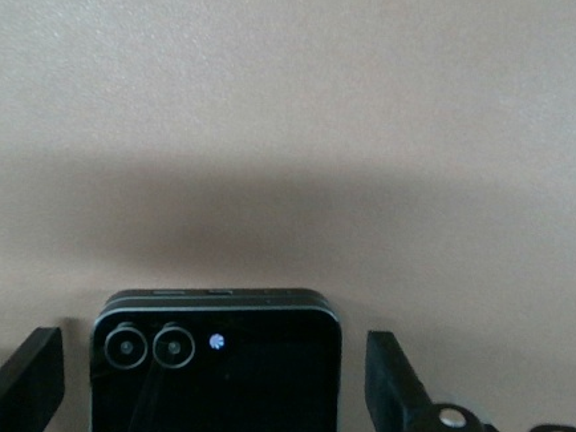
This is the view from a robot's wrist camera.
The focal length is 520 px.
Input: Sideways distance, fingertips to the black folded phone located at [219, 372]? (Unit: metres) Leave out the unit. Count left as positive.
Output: -0.003
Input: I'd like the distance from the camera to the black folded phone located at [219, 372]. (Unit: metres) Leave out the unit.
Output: 0.138
